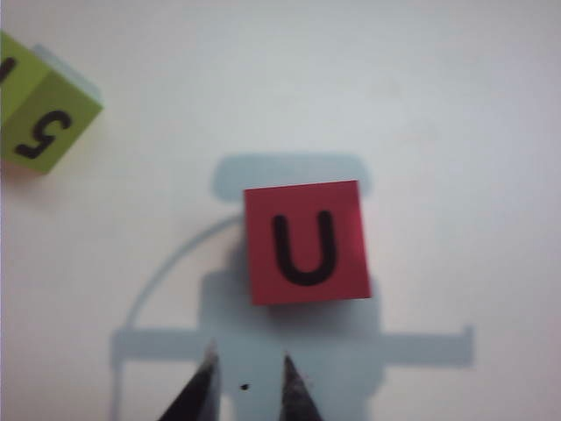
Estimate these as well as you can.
Input: If a hook dragged the green block near [47, 111] horizontally until it reached the nearer side edge of the picture, would it move left or right?
A: right
B: left
Output: B
Input: If this image were projected onto a thin screen and watched from behind the screen, would the red block near [304, 227] appear to the right or left of the green block near [47, 111]?
A: left
B: right
Output: A
